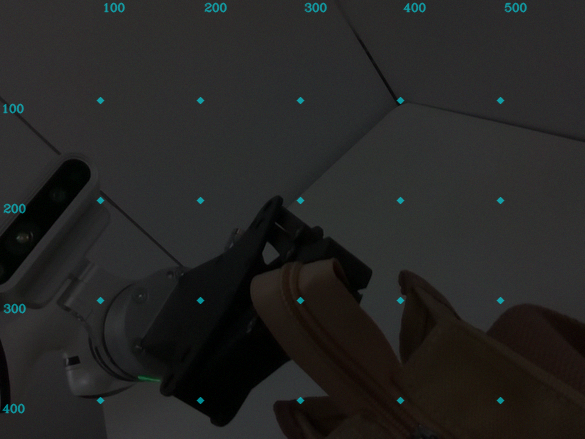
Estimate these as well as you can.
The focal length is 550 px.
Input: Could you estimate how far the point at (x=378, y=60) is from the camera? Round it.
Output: Somewhere near 31 inches.
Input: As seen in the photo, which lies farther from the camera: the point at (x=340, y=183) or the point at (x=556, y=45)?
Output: The point at (x=340, y=183) is the more distant one.
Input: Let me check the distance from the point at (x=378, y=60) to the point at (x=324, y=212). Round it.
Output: Estimated: 9 inches.
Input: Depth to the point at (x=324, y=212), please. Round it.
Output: The camera is 29 inches from the point at (x=324, y=212).
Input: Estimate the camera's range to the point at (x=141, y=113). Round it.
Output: It's about 28 inches away.
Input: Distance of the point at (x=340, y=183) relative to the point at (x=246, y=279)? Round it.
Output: roughly 23 inches
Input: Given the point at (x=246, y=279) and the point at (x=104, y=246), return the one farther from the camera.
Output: I'd go with the point at (x=104, y=246).
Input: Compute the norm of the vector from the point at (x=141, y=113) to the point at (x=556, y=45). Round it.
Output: My estimate is 19 inches.
